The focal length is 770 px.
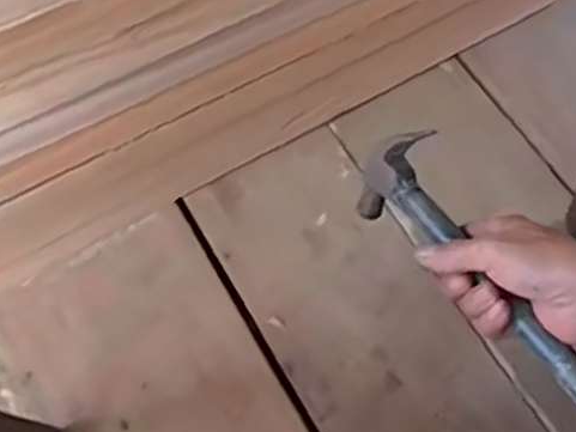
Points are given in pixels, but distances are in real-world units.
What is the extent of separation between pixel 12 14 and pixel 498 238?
0.439 metres

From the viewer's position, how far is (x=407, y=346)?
89.1 centimetres

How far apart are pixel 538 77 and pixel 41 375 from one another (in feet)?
2.404

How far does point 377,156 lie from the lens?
1.930ft

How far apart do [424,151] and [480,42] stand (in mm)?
193

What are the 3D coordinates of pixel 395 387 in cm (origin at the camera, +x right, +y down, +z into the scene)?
(12.3, 19.5, 86.9)

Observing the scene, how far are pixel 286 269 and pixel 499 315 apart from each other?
1.613ft

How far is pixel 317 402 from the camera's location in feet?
2.867

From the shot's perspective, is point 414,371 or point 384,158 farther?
point 414,371

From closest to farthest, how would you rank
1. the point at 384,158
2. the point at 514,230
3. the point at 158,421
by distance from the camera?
the point at 514,230 < the point at 384,158 < the point at 158,421

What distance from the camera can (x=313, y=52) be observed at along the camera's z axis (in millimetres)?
909

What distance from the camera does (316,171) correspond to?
100.5cm

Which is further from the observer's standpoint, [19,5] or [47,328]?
[47,328]

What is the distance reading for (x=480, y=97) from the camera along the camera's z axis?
1.012m

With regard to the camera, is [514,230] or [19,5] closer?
[514,230]

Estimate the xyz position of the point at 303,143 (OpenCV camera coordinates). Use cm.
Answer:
(2.2, -9.7, 102.9)

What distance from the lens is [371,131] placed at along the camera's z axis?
1.004 metres

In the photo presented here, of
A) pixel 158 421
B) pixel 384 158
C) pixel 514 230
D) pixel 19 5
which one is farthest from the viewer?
pixel 158 421

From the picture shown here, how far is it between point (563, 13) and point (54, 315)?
78.1 cm

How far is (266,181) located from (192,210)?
101 mm

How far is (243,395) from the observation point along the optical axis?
0.875 metres

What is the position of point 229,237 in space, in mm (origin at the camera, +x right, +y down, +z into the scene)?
(-71, 27, 978)

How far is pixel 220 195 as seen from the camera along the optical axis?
1.009 metres
